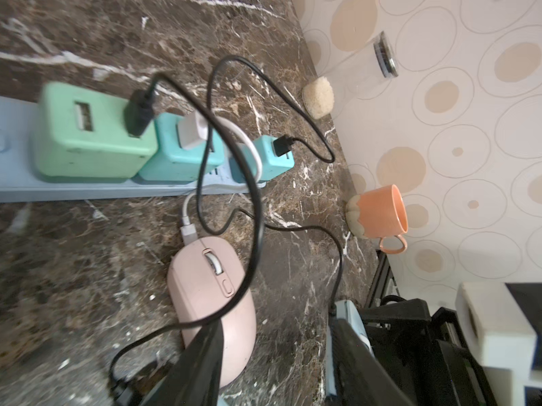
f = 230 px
Prompt: For this image, determine the depth of the pale-pink plastic mouse near <206, 271>. In mm, please.
Response: 169 mm or so.

Prompt: Measure how far the pale blue power block near <174, 164> sits above or below the gripper's centerline in the wrist view. In mm, please.
Response: It's 50 mm up.

Prompt: Compute the distance along the gripper's forward axis from the finger tips to the pale blue power block near <174, 164>. In mm, please.
Response: 57 mm along the approach axis.

Prompt: Does the pale blue power block near <174, 164> lie on the left-hand or right-hand side of the gripper?
Response: Left, as far as I can tell.

Prompt: What's the left-right separation from the fingertips to the pale-pink plastic mouse near <206, 271> in mm?
Response: Around 50 mm left.

